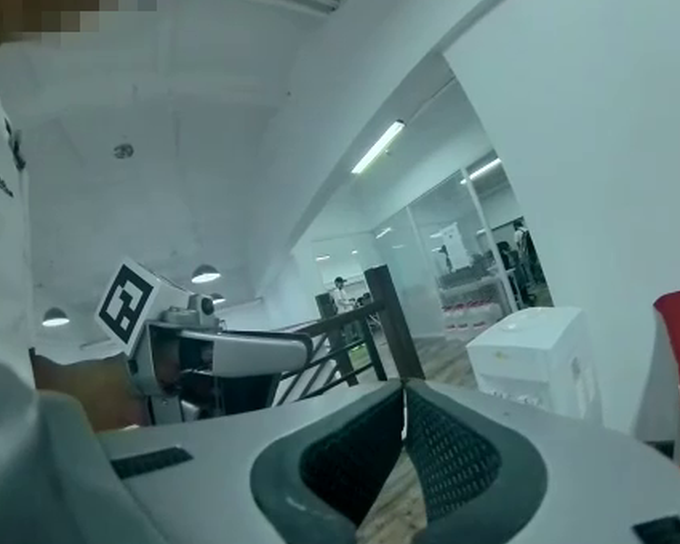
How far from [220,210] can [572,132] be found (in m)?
5.043

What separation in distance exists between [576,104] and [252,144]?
12.004 feet

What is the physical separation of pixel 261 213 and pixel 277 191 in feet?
3.526

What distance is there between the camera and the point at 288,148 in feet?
8.547

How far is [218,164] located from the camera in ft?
11.201

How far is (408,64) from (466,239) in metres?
2.647

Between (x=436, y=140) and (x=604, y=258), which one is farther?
(x=436, y=140)

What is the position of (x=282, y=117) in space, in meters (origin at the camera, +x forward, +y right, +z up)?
(2.642, -0.759, 1.793)

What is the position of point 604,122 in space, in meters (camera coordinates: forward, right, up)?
(0.406, 0.828, 0.510)

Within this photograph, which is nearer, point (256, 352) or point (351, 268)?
point (256, 352)

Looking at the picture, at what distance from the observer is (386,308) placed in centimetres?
181.3

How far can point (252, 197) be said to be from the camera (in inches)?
173.85

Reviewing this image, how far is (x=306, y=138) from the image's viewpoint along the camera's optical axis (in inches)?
86.40

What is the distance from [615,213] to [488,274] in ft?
8.953

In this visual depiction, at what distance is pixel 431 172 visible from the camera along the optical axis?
328.7 cm

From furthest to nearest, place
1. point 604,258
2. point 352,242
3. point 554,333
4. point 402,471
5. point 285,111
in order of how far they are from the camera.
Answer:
1. point 352,242
2. point 285,111
3. point 402,471
4. point 604,258
5. point 554,333

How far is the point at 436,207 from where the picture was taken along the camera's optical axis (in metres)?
3.464

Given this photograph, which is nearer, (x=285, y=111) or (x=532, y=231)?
(x=532, y=231)

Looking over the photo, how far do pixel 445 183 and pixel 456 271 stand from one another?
1.354m

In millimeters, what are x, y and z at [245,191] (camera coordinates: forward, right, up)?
(4299, -1734, 1413)

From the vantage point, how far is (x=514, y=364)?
1.679ft

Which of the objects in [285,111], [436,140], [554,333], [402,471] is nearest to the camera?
[554,333]

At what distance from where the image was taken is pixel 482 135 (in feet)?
8.041
